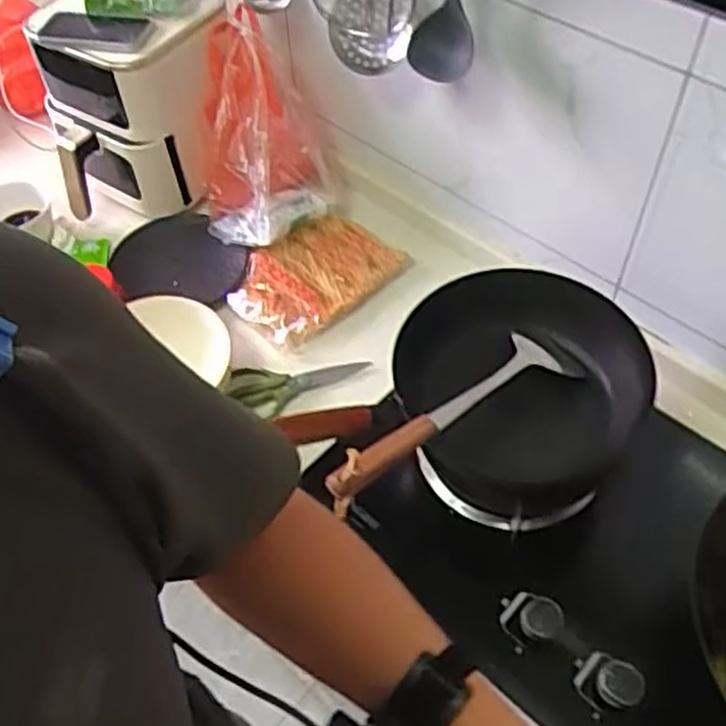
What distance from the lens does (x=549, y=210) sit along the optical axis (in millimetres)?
1063

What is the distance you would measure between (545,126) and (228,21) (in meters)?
0.520

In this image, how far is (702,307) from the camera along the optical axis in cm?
94.5

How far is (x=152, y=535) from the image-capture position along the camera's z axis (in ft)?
0.914

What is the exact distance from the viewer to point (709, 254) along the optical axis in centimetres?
90.4

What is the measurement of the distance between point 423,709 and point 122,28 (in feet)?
3.508

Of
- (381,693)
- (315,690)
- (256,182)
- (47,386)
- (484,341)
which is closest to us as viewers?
(47,386)

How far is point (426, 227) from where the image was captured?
1.234 m

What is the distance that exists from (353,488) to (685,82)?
0.527 meters

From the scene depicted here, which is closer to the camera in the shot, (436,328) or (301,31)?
(436,328)

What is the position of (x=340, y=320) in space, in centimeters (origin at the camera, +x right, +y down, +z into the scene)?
(-3.3, -6.2, 111.9)

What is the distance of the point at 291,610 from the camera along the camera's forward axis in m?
0.482

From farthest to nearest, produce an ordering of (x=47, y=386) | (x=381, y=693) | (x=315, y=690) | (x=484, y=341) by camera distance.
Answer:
(x=315, y=690) > (x=484, y=341) > (x=381, y=693) > (x=47, y=386)

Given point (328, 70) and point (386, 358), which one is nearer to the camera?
point (386, 358)

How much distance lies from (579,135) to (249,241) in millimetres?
521

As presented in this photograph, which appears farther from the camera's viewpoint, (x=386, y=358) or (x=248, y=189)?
(x=248, y=189)

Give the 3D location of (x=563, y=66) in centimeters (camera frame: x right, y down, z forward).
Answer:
(22.9, -33.9, 87.5)

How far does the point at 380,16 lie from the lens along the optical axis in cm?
98.3

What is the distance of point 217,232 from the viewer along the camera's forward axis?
1.235 m

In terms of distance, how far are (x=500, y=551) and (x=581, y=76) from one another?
658mm

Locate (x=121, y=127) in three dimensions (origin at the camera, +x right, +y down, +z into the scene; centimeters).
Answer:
(-36.6, -35.7, 116.1)

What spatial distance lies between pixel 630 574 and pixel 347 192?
2.469 feet

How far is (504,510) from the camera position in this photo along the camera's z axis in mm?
876
